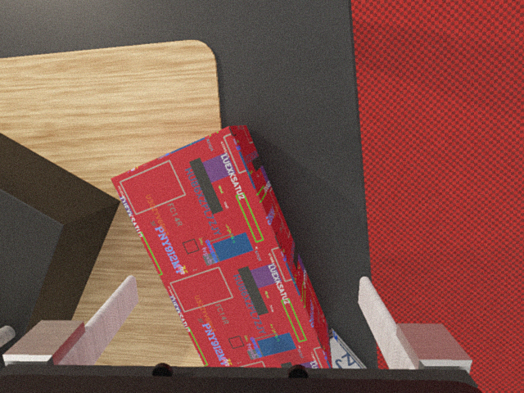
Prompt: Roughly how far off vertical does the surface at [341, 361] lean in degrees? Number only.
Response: 90

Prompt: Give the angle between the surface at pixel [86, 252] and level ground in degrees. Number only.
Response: 90

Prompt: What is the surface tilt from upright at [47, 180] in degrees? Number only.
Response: 0

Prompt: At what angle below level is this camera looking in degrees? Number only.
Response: 74

